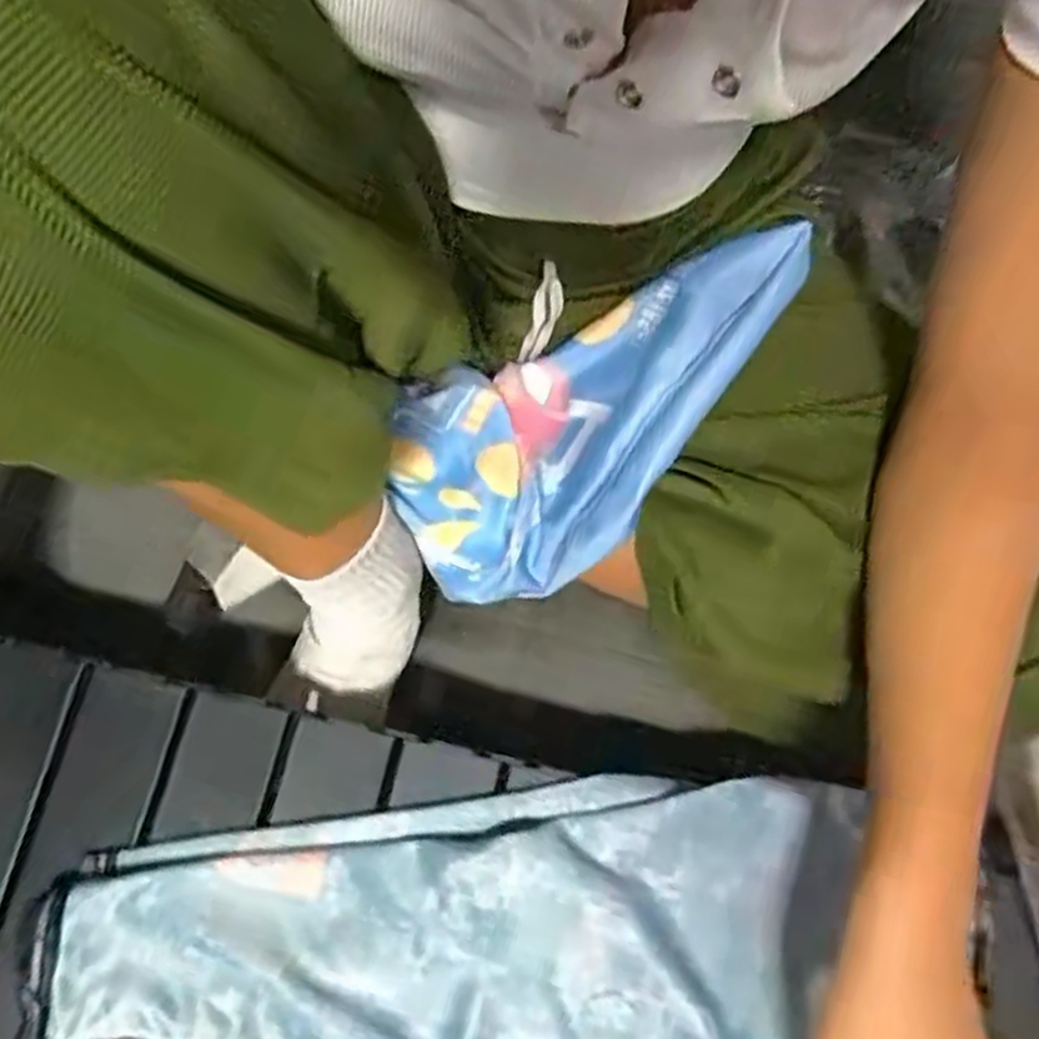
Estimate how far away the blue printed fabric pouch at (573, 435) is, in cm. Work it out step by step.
Edges: (424, 566), (805, 221)
Real size: about 29.1 cm
Size in the image = sqrt((805 - 424)^2 + (566 - 221)^2) = 514 px
Focal length: about 860 px
Depth = focal length * real size / size in the image = 860 * 29.1 / 514 = 48.7 cm
